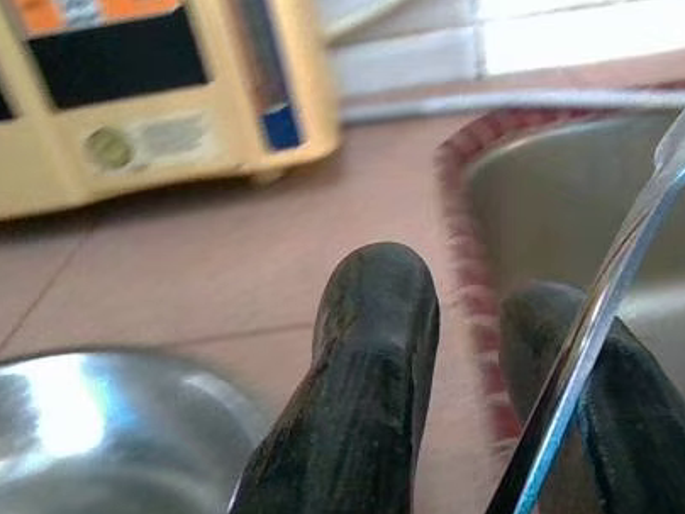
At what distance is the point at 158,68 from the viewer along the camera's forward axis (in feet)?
0.985

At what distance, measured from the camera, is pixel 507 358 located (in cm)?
9.5

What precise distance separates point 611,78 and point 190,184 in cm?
26.8

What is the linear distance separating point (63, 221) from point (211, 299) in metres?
0.126

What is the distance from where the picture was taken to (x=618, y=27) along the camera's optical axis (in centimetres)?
44.7

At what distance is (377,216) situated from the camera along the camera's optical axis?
313 mm

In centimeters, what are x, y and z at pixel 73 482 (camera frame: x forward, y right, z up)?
(19.9, -7.5, -6.3)

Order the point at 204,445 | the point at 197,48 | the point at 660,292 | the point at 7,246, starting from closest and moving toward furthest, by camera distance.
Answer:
the point at 204,445 < the point at 197,48 < the point at 7,246 < the point at 660,292

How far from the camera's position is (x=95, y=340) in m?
0.268

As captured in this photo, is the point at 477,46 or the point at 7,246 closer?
the point at 7,246

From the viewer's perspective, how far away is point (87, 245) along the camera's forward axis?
1.101ft

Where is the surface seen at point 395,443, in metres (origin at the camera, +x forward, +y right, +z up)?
(0.062, 0.005, -0.017)

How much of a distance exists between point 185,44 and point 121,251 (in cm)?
9.7

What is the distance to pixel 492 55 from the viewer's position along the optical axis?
17.97 inches

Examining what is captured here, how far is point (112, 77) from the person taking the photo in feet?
0.988

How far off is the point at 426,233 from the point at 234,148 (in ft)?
0.317

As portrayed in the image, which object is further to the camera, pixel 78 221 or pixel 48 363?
pixel 78 221

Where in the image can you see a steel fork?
(673, 160)
